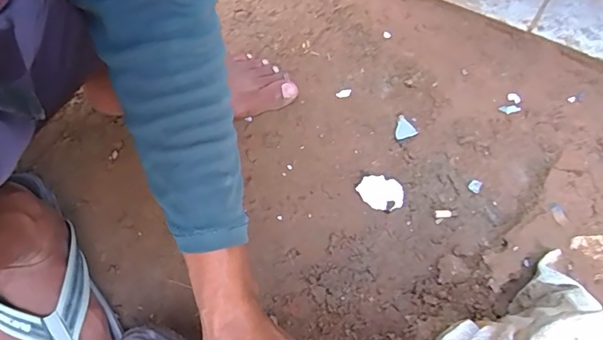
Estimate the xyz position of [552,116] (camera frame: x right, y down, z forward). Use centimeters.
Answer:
(30.1, -6.3, 57.0)

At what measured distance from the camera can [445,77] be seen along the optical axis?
0.604 m

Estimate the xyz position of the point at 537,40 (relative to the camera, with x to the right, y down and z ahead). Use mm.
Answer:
(292, -159, 595)

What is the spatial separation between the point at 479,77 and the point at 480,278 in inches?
9.99

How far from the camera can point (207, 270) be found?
12.27 inches

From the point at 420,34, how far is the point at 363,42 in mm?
75

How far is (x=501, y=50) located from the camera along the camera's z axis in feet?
1.965

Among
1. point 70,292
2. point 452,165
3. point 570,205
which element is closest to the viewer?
point 70,292

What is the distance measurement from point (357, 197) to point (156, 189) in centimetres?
27.4

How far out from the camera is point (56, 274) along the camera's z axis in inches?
17.13

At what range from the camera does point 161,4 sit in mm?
296

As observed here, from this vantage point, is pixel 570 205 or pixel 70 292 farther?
pixel 570 205

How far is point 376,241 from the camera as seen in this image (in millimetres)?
521

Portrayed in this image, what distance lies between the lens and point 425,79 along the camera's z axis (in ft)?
1.994

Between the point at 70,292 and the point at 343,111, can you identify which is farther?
the point at 343,111

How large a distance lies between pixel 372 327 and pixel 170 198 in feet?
0.857

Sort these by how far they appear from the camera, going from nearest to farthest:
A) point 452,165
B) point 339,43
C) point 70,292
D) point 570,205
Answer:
1. point 70,292
2. point 570,205
3. point 452,165
4. point 339,43

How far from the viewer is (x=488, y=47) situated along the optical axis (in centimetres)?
60.0

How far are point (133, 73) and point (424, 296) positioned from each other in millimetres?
355

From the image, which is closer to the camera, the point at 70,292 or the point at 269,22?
the point at 70,292

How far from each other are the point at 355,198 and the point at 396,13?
27.2 cm

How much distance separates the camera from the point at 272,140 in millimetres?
568

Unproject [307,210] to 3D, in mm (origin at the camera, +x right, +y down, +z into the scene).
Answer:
(7, 47, 537)
